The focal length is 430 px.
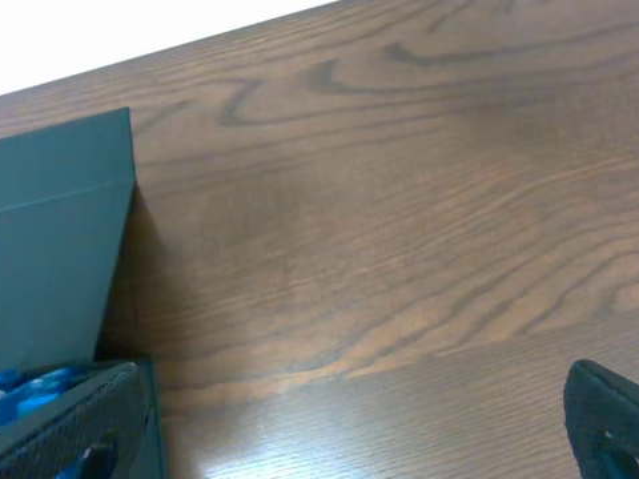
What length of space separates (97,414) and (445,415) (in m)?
0.308

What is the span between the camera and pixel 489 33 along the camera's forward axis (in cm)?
39.6

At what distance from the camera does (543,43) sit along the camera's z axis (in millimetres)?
385

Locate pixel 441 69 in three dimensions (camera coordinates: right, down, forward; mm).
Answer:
(114, -159, 396)

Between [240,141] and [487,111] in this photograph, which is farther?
[240,141]

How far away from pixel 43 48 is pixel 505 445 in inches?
21.50

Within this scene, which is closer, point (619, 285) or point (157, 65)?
point (619, 285)

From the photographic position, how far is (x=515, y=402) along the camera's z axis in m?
0.330

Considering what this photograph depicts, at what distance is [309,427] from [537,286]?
0.721 feet

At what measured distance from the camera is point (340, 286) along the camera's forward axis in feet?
1.218

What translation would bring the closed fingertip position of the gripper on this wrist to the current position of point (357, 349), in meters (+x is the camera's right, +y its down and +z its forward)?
(0.026, 0.057, 0.264)

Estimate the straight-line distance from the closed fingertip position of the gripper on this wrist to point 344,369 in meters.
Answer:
0.273

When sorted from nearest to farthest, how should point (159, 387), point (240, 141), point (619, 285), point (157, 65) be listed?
point (619, 285), point (159, 387), point (240, 141), point (157, 65)

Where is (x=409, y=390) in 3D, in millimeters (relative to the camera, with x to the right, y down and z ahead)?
(73, 122, 345)

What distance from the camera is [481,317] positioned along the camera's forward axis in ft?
1.139

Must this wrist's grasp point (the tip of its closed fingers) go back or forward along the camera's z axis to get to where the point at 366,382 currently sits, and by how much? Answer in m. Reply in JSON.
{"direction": "forward", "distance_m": 0.257}

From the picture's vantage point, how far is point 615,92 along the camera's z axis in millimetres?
365

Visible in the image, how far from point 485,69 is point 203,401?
0.387 m

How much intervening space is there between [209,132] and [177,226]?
0.314 ft

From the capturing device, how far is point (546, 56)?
382mm

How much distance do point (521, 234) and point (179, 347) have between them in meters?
0.310

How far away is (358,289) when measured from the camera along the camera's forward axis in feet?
1.208

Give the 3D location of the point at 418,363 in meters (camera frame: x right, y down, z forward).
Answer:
(0.081, 0.102, 0.348)

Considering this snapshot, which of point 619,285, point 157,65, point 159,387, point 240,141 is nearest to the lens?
point 619,285

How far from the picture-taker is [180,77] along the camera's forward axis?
438 mm

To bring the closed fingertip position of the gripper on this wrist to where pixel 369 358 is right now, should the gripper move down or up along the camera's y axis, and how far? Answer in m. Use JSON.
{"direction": "down", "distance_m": 0.064}

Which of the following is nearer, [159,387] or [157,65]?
[159,387]
